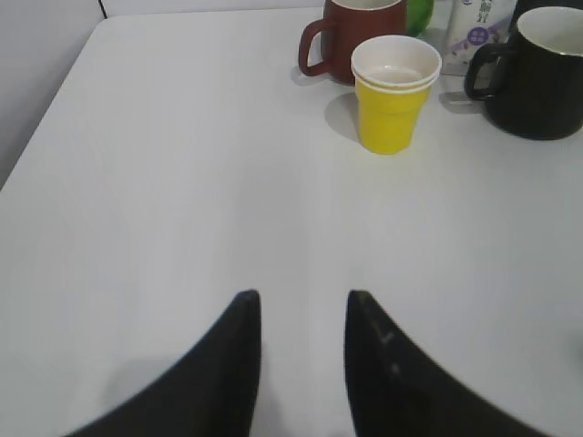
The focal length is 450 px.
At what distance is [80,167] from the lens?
0.42m

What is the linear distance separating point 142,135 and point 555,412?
0.40 meters

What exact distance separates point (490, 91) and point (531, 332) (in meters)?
0.23

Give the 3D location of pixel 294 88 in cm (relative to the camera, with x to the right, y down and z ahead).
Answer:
(0.3, -12.4, 48.5)

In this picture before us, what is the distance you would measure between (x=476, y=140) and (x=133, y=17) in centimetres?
46.9

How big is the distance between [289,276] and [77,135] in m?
0.27

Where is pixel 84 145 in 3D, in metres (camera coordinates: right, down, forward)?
(-0.201, -0.057, 0.438)

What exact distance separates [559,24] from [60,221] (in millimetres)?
466

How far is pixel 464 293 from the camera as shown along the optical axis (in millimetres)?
311

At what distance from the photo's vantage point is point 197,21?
59.3 centimetres

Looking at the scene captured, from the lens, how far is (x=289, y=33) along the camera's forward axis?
22.16 inches

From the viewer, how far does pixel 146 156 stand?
42.3cm

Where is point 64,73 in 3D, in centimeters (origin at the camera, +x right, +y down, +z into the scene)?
(-27.7, -15.9, 55.2)

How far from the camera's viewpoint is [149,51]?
21.57 inches

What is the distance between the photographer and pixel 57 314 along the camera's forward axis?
1.041 feet

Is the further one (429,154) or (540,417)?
(429,154)

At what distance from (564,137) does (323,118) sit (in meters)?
0.22

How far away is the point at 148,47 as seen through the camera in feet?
1.82

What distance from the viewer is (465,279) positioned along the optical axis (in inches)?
12.55
